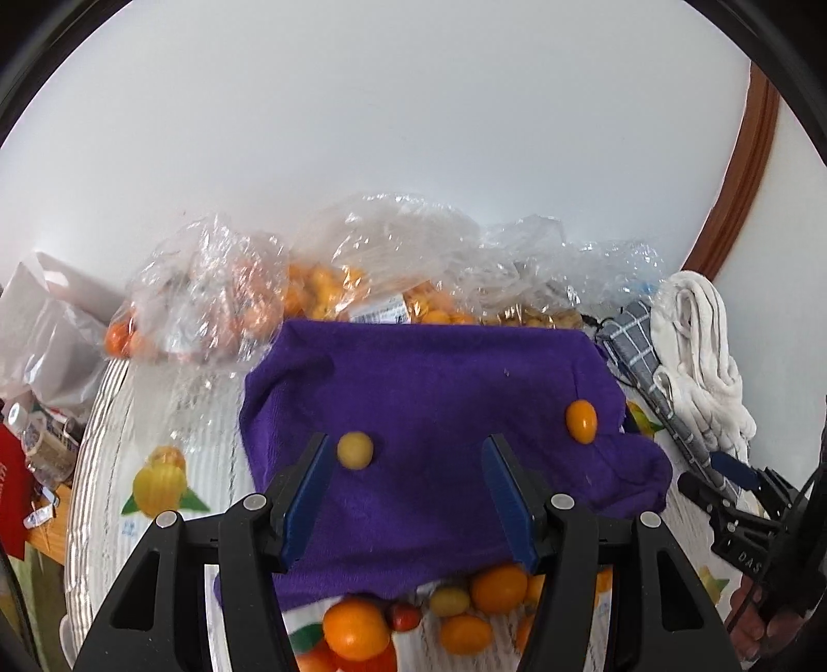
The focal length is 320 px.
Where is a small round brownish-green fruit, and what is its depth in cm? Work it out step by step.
Position in the image: (354, 451)
Edge pixels: (355, 431), (355, 470)
Size in pixels = 470 - 431 = 39 px
True size: about 2.7 cm
Distance from the camera = focal length * true size / size in pixels = 320 * 2.7 / 39 = 22.2 cm
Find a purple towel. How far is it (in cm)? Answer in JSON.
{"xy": [400, 523], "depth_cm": 20.0}
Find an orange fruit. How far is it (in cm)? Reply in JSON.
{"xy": [498, 589], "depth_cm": 15.5}
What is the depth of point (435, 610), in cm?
15.3
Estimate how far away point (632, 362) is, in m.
0.324
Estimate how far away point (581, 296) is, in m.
0.301
